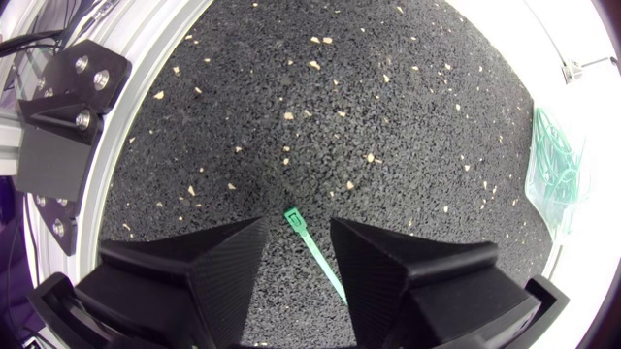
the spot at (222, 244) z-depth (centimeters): 7.2
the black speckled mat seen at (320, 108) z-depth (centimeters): 13.3
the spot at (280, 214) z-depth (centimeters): 13.0
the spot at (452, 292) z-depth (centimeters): 4.2
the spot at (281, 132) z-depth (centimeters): 13.1
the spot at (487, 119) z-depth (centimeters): 14.6
